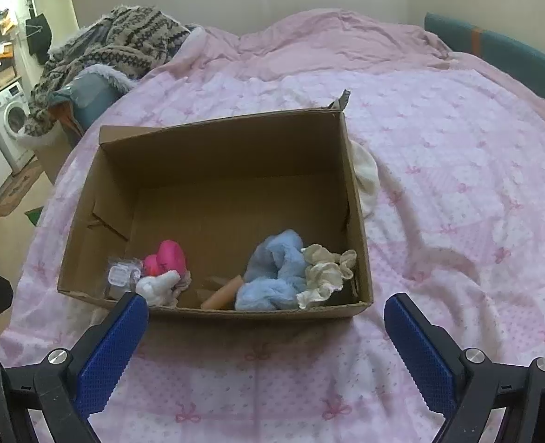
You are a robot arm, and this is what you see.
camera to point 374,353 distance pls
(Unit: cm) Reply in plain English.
Roughly 22.3 cm.

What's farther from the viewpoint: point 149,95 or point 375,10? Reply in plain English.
Point 375,10 is the farther one.

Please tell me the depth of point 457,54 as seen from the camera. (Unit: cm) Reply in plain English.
It's roughly 81.4 cm from the lens.

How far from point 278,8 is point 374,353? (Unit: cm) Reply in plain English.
Somewhere around 177.3 cm.

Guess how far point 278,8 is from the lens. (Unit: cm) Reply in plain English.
About 134.9 cm.

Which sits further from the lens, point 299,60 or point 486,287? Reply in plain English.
Farther: point 299,60

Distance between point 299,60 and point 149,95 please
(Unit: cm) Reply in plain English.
Just about 64.9 cm.

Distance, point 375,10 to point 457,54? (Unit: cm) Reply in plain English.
Just about 85.0 cm.

